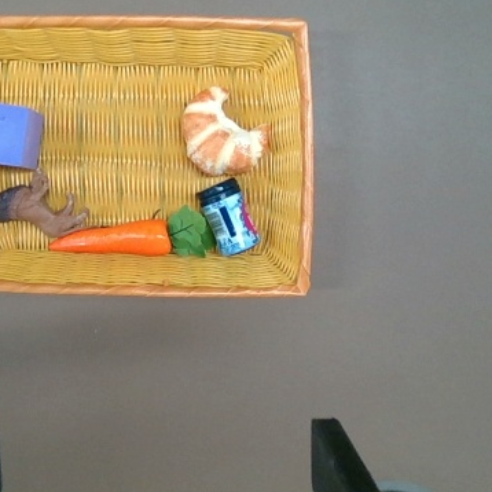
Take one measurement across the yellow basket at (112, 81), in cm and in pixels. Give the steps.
Physical size: about 28.5 cm
Edges: (118, 17), (118, 293)
Size in the image = 293 - 17 = 276 px
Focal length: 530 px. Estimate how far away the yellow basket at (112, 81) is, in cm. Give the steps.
Distance = focal length * physical size / size in the image = 530 * 28.5 / 276 = 54.7 cm
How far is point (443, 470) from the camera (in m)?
0.65
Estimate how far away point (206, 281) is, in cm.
58.4
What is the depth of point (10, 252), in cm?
61.5
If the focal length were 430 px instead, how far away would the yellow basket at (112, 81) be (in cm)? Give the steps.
Distance = focal length * physical size / size in the image = 430 * 28.5 / 276 = 44.4 cm
